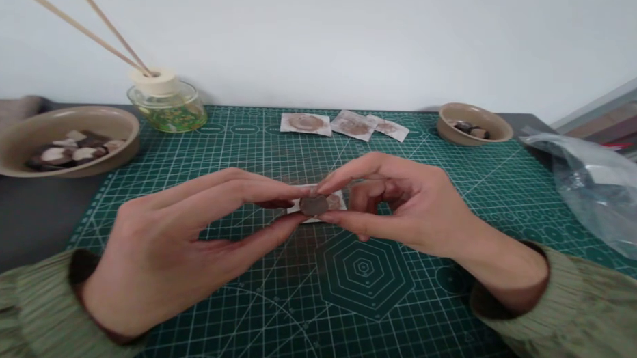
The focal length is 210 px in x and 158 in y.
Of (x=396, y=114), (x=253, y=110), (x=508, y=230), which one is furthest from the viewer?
(x=396, y=114)

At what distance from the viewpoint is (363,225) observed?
15.3 cm

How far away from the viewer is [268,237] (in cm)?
14.4

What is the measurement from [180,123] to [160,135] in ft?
0.12

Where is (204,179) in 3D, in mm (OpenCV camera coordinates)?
(-69, 0, 129)

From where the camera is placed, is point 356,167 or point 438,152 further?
point 438,152

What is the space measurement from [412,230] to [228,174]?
13.3cm

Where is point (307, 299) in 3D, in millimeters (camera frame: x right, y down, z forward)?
(-9, 131, 186)

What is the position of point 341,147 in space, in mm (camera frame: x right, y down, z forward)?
(33, -59, 296)

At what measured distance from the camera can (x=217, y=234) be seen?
0.672ft

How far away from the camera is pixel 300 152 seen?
0.919ft

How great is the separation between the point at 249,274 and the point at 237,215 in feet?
0.23

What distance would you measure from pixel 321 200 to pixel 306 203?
0.01 meters

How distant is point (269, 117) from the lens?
31.1 cm

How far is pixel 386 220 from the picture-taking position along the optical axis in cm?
15.4

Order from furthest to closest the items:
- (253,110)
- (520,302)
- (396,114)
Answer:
1. (396,114)
2. (253,110)
3. (520,302)

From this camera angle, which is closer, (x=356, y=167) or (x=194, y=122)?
(x=356, y=167)

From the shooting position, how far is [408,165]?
0.480 ft

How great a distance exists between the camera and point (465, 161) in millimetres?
318

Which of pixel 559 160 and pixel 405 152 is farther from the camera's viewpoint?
pixel 559 160

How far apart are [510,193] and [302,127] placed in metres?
0.31

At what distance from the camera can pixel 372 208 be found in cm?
19.6

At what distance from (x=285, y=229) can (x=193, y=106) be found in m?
0.23
